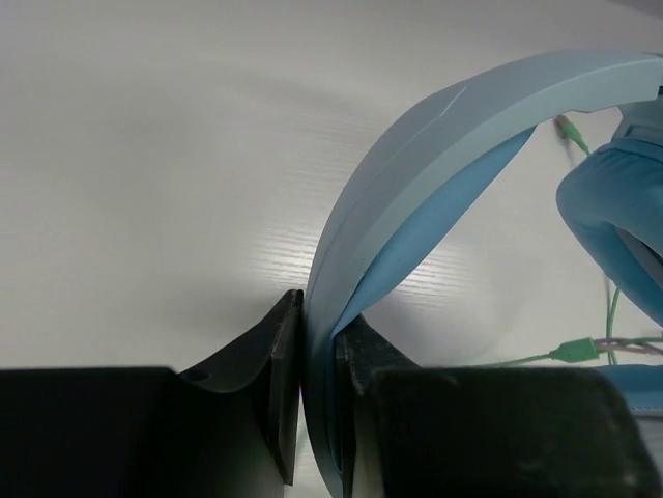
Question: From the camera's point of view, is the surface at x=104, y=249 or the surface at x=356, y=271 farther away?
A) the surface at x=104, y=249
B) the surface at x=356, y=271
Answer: A) the surface at x=104, y=249

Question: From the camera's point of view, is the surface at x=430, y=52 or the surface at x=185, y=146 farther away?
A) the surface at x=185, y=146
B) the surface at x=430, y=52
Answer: B) the surface at x=430, y=52

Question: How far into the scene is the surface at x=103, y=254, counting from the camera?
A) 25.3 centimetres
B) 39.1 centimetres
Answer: A) 25.3 centimetres

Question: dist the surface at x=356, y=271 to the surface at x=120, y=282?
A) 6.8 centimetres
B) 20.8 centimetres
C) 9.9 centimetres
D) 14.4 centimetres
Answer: B) 20.8 centimetres

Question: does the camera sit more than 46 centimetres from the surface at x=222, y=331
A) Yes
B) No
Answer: B) No

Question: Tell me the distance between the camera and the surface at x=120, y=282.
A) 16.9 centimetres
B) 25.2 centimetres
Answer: B) 25.2 centimetres

